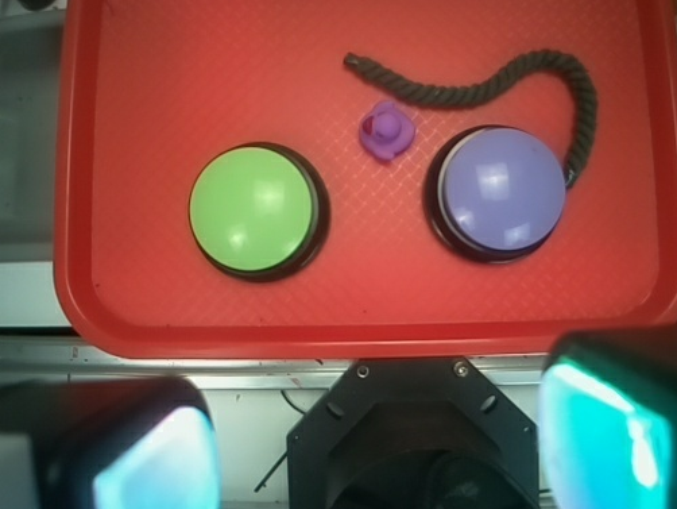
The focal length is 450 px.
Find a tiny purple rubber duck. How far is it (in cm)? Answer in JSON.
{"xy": [386, 131], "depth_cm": 26.3}
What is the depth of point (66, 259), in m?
0.275
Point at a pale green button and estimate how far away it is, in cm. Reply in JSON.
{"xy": [255, 211], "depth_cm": 25.2}
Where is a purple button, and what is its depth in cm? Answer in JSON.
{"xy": [502, 193], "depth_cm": 25.2}
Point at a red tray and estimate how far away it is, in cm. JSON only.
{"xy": [213, 34], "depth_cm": 29.0}
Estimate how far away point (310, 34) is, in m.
0.290
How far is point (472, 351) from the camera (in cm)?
27.0
